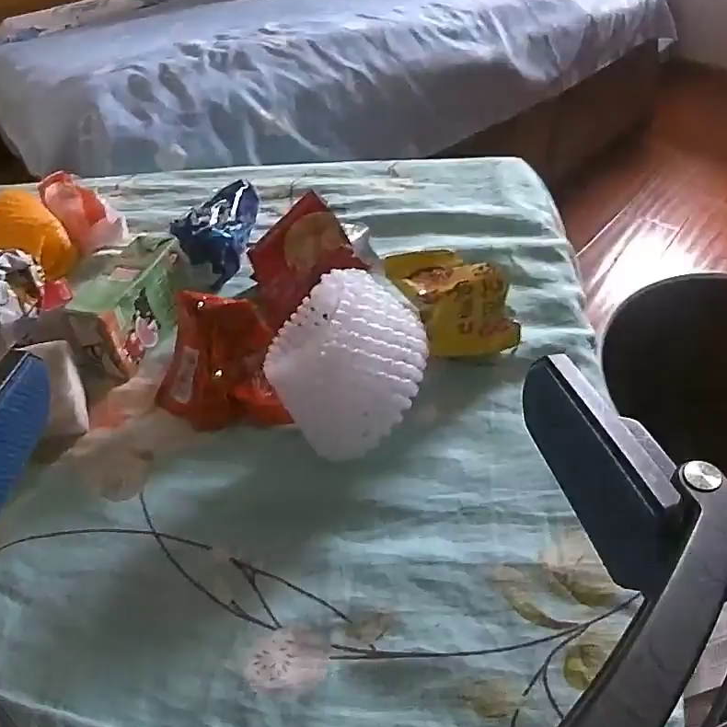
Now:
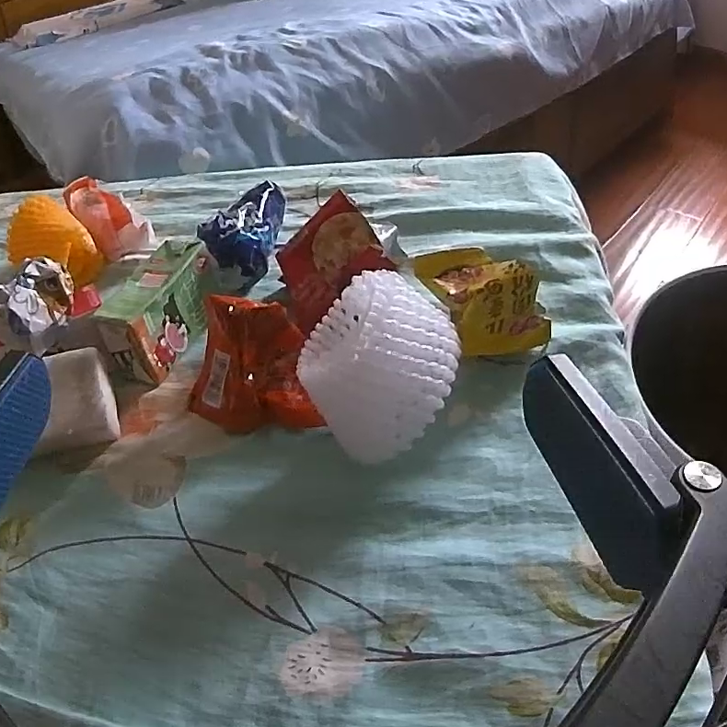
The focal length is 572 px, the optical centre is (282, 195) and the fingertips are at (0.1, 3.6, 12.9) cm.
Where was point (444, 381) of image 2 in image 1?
[411, 380]
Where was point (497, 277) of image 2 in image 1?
[467, 279]
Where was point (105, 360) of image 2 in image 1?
[75, 353]
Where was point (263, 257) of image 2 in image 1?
[235, 254]
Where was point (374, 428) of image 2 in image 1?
[342, 425]
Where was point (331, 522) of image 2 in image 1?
[298, 518]
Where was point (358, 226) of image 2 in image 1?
[329, 226]
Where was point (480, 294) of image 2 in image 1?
[450, 296]
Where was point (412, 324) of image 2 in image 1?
[381, 323]
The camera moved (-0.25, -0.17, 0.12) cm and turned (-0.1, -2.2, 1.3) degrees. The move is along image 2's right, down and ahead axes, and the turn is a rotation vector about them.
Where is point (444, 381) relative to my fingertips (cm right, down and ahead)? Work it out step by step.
Match in image 1: (411, 380)
Lens distortion: too large to triangulate
Depth by eye ≈ 20.2 cm
Right of the camera ≈ 6.1 cm
Down from the camera ≈ 7.0 cm
From the fingertips = (right, down, depth) - fingertips = (6.1, 7.0, 20.2) - (0.1, 3.6, 12.9) = (6.0, 3.4, 7.3) cm
Between the fingers? no
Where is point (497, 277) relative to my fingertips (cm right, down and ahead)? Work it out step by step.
Match in image 1: (467, 279)
Lens distortion: small
With the camera's turn undone = (467, 279) rotated by (0.1, 2.2, -1.3) degrees = (493, 275)
Disparity in x = 493 - 497 = -4 px, too small to triangulate
Depth by eye ≈ 25.1 cm
Right of the camera ≈ 10.0 cm
Down from the camera ≈ 3.8 cm
From the fingertips = (right, down, depth) - fingertips = (10.0, 3.8, 25.1) - (0.1, 3.6, 12.9) = (9.9, 0.2, 12.2) cm
Between the fingers? no
